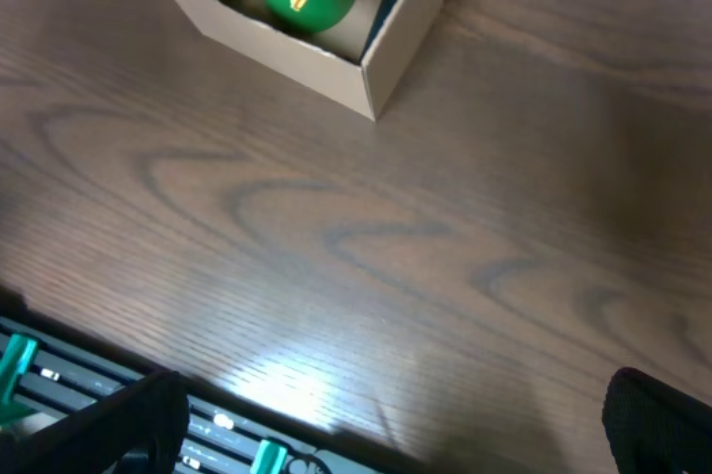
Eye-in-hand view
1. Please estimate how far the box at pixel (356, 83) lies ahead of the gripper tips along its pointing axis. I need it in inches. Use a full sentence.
The forward distance from the fingertips along the approach axis to the box at pixel (356, 83) is 11.4 in.
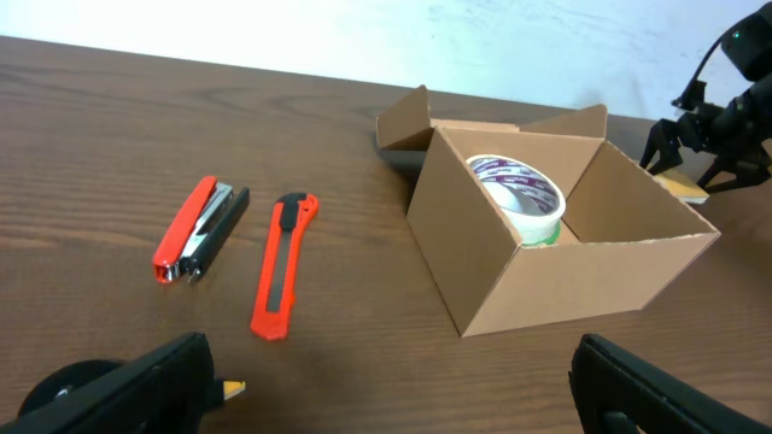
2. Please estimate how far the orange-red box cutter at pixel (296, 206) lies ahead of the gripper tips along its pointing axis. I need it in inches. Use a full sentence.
The forward distance from the fingertips along the approach axis to the orange-red box cutter at pixel (296, 206) is 9.4 in.
